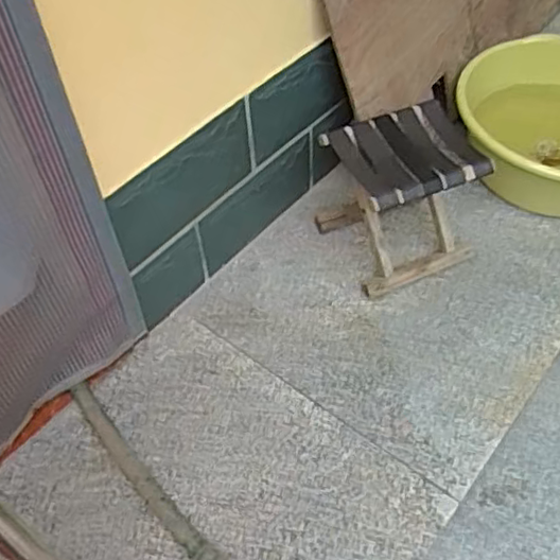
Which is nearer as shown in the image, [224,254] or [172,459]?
[172,459]

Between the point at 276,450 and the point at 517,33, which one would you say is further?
the point at 517,33

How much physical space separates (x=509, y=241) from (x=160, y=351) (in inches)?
35.33

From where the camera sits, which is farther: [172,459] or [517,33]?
[517,33]

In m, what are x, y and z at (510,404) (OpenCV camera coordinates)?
(0.490, 0.264, 1.356)

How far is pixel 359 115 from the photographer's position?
60.21 inches

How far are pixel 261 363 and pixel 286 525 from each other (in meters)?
0.35

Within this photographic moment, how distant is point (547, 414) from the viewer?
1.47m

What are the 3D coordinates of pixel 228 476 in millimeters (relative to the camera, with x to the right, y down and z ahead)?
(-94, 382, 1272)

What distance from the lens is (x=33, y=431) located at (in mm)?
1333

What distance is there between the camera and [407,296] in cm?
153.0

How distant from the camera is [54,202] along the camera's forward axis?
1116mm

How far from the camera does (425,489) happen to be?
4.066ft

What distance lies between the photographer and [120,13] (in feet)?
4.13

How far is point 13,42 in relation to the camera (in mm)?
913

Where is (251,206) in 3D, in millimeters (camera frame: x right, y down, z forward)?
(-60, -171, 1578)

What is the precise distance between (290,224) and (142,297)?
0.45m

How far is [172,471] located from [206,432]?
4.01 inches

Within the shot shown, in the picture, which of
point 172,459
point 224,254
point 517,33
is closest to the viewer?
point 172,459

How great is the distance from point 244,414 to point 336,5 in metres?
0.86

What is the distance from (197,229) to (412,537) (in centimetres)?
76.8

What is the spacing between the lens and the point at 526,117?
6.100ft

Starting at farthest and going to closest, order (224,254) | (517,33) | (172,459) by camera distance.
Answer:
(517,33) → (224,254) → (172,459)
